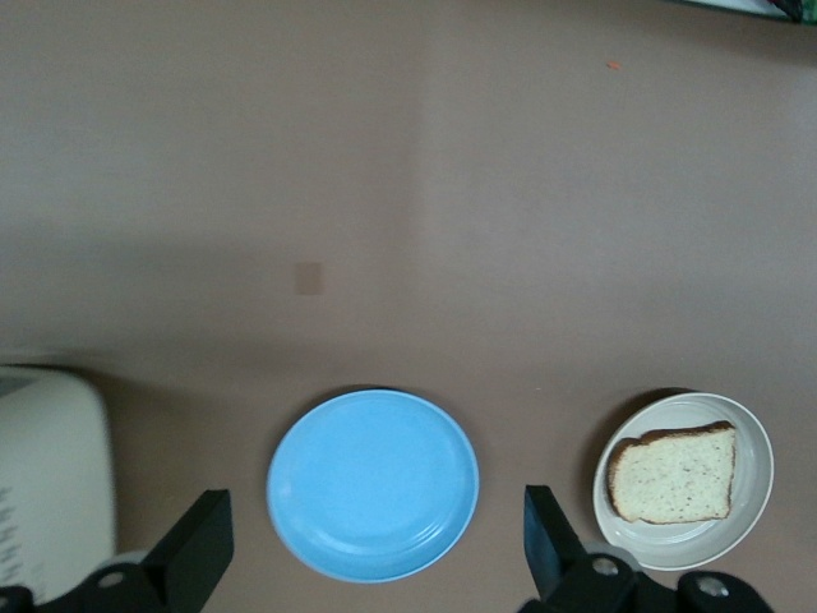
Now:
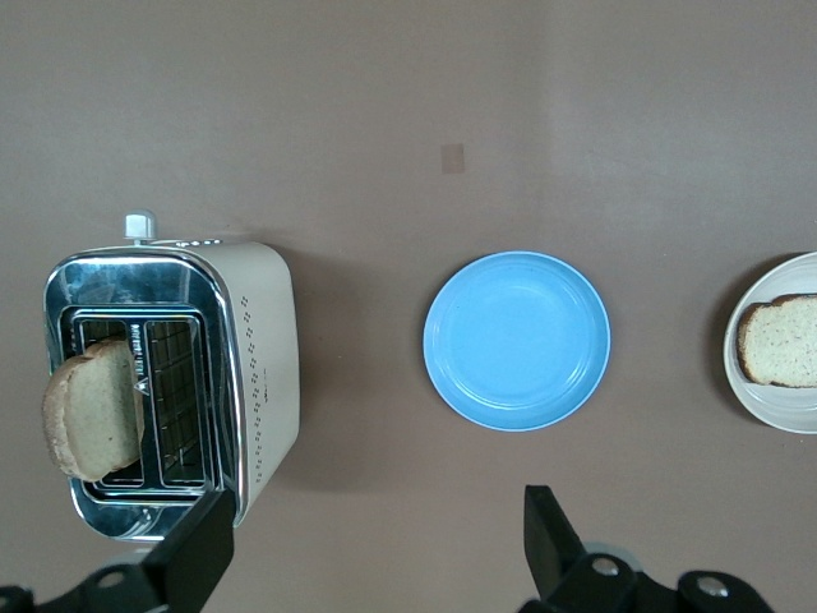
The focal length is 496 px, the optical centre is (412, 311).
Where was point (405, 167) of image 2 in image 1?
[251, 286]
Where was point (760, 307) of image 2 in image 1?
[629, 445]
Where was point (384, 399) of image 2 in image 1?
hidden
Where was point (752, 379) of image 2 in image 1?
[621, 517]
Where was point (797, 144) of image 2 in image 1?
[664, 282]
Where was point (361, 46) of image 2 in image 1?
[200, 144]
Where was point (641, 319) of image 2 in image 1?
[512, 455]
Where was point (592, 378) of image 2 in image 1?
[460, 521]
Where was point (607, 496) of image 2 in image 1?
out of view
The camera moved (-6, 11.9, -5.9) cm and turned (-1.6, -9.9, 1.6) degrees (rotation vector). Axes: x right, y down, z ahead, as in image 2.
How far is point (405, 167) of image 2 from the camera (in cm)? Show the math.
Match in image 1: (251, 286)
Lens distortion: small
Corrected for the turn = (251, 286) rotated by (1.6, 9.9, -1.6) degrees = (341, 276)
Parallax in y = 276 - 167 = 109 px
Pixels from centre = 276 - 311 = -35 px
Depth = (focal length * move down - pixels from centre * move ahead) / parallax = (496 * 11.9 - (-35) * (-5.9)) / 109 = (5902.4 - 206.5) / 109 = 5695.9 / 109 = 52.3 cm
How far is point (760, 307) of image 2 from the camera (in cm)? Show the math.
Match in image 1: (629, 445)
Lens distortion: small
Corrected for the turn = (629, 445) rotated by (1.6, 9.9, -1.6) degrees = (742, 435)
Parallax in y = 435 - 307 = 128 px
Pixels from centre = 435 - 311 = 124 px
Depth = (focal length * move down - pixels from centre * move ahead) / parallax = (496 * 11.9 - 124 * (-5.9)) / 128 = (5902.4 - (-731.6)) / 128 = 6634 / 128 = 51.8 cm
